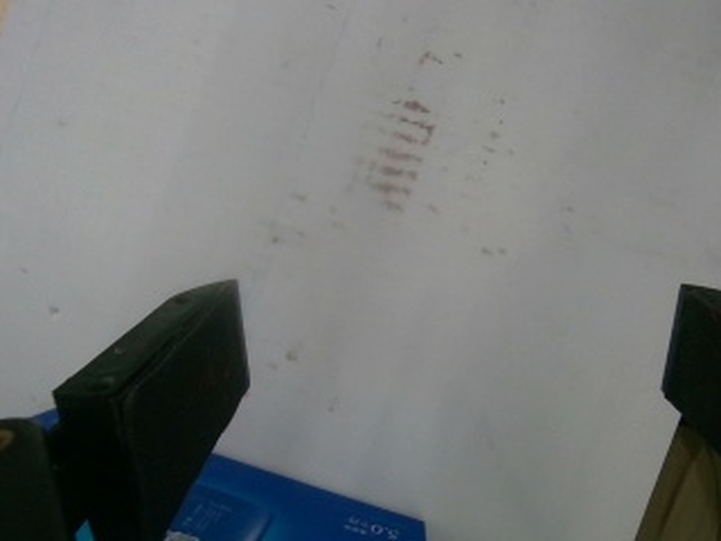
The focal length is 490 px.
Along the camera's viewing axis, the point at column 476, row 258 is 31.8 centimetres out.
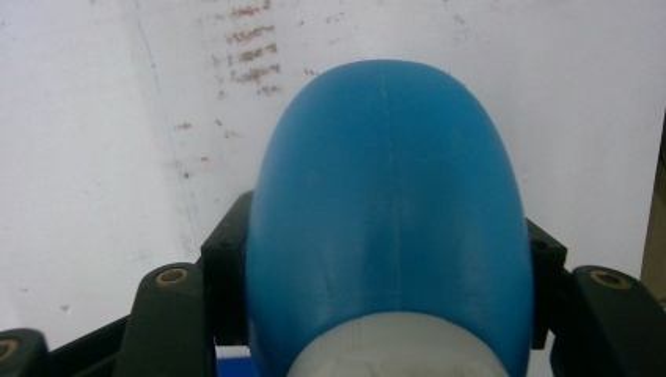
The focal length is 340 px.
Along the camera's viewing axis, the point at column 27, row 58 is 21.0 centimetres out.
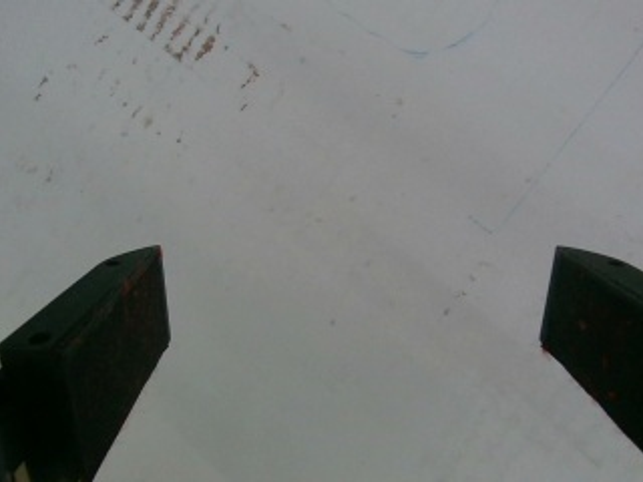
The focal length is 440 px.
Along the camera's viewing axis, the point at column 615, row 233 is 21.2 centimetres out.
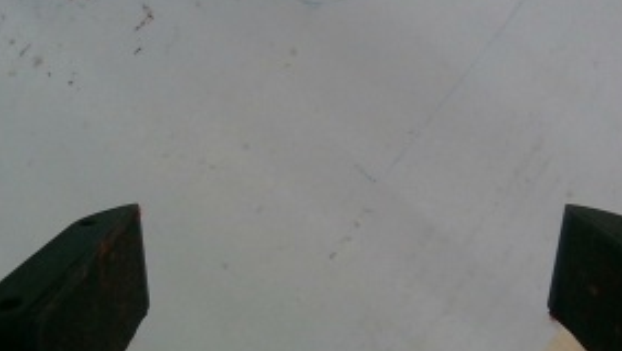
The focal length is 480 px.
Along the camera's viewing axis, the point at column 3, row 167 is 25.8 centimetres out.
